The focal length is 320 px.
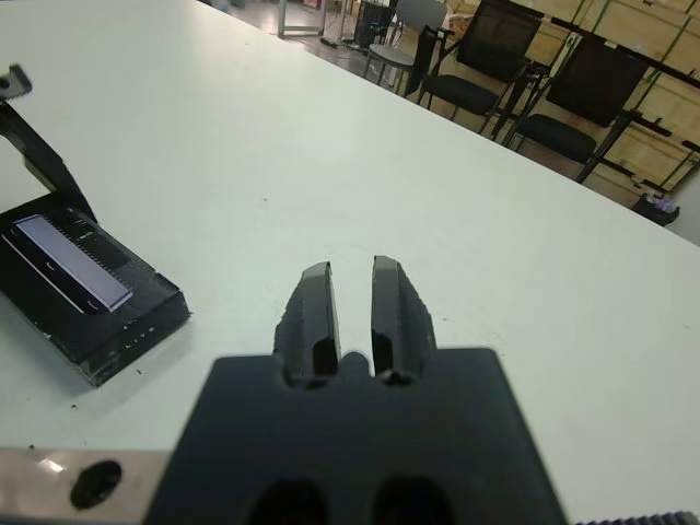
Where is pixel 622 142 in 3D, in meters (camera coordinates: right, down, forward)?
(1.672, -0.882, 2.046)

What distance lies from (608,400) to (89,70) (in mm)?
618

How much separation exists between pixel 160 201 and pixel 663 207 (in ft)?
8.652

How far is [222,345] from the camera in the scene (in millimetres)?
184

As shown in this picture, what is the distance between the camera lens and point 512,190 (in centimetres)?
42.8

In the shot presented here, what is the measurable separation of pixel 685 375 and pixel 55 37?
32.49 inches

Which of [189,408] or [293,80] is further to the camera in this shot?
[293,80]

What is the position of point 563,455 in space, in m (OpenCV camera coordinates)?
(0.119, 0.102, 0.188)

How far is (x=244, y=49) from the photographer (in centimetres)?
56.5

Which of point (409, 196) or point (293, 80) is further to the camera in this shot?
point (293, 80)

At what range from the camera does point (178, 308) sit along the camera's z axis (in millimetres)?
177

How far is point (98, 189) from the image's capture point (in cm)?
24.4

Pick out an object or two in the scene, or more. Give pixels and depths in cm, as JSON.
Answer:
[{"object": "lid", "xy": [46, 164], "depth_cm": 17.3}]

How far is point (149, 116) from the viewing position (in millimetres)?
335

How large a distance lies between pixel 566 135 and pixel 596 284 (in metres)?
2.046

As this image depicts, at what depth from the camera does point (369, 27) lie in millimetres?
3321

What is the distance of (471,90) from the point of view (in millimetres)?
1980

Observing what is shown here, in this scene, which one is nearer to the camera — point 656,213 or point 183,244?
point 183,244
